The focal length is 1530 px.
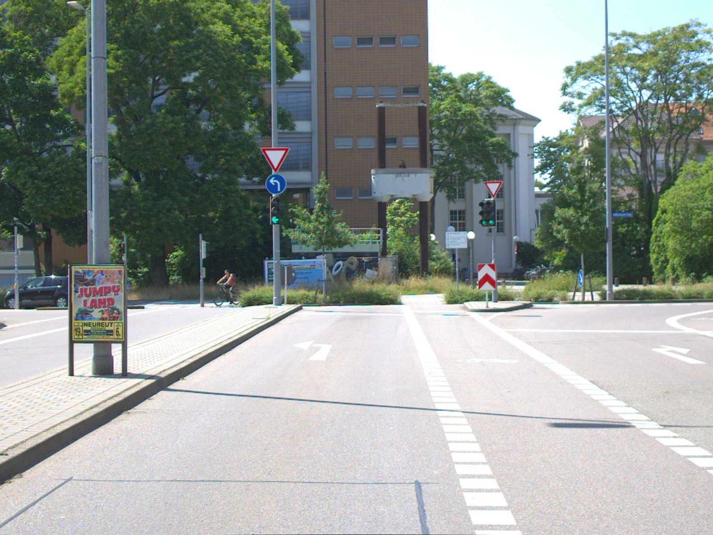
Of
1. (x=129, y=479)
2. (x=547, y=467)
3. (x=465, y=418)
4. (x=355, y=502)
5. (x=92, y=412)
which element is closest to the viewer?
(x=355, y=502)

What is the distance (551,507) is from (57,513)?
3.02 m

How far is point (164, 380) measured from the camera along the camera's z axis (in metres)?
17.2

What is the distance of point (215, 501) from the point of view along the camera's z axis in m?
9.56

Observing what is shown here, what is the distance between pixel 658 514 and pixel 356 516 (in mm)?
1861

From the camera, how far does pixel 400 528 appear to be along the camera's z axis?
8830mm

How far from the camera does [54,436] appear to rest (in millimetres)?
11842

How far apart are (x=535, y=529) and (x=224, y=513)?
1895mm

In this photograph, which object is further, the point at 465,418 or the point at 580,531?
the point at 465,418

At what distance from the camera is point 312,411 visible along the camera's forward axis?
1534 centimetres

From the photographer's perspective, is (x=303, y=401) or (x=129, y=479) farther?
(x=303, y=401)

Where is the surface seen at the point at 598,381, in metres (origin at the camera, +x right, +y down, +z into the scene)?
(3.11, 1.46, 19.67)

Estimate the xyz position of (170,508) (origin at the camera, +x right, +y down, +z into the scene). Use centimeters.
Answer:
(-115, 148, 942)

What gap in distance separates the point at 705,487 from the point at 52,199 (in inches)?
2808

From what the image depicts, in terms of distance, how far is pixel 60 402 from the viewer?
47.8ft

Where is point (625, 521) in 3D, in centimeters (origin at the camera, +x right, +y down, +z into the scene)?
(160, 150, 910)

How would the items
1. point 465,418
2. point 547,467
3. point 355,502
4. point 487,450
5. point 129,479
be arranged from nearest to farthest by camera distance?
point 355,502 < point 129,479 < point 547,467 < point 487,450 < point 465,418

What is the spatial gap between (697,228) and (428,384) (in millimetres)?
58968

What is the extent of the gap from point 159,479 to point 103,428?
9.13ft

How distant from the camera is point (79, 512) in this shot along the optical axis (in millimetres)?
9185

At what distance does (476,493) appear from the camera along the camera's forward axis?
10.0 m

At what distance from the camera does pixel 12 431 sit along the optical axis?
1208 centimetres

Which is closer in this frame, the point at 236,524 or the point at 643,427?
the point at 236,524
